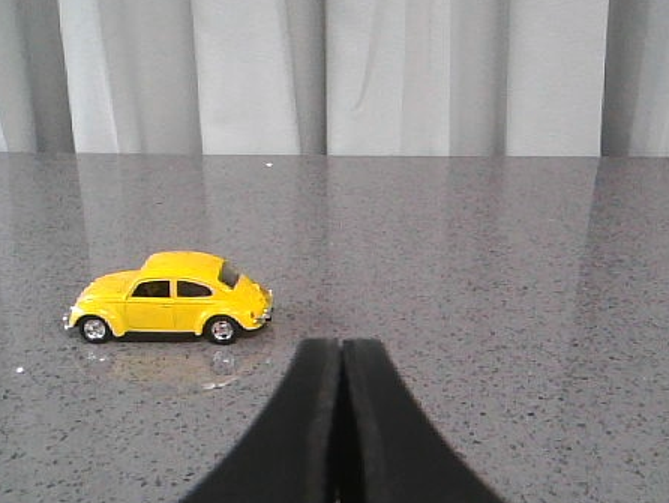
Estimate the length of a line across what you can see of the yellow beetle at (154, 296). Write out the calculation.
Physical size ≈ 10.3 cm
Opposite edges: (80, 295), (272, 298)
Apparent size = √((272 - 80)² + (298 - 295)²) = 192 px
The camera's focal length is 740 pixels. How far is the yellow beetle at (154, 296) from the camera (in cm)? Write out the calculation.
Distance from the camera = focal length × physical size / apparent size = 740 × 10.3 / 192 = 39.7 cm
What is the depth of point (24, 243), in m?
0.532
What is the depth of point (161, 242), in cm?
53.5
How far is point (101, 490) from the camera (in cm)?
28.9
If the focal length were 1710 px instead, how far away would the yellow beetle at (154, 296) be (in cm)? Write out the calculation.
Distance from the camera = focal length × physical size / apparent size = 1710 × 10.3 / 192 = 91.7 cm
